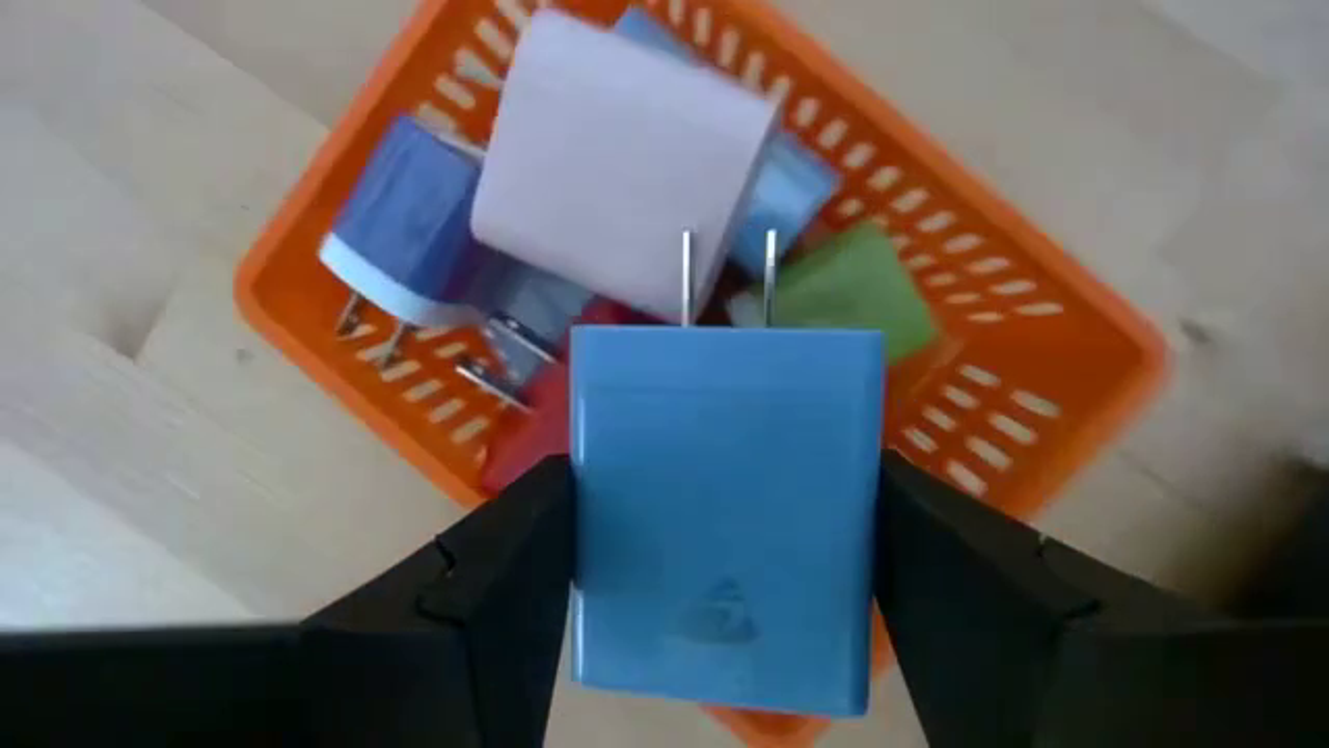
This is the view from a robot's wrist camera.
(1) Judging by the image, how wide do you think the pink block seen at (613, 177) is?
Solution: 4.2 centimeters.
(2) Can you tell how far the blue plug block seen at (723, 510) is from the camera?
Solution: 9.3 centimeters.
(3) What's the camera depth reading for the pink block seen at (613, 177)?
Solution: 10.9 centimeters.
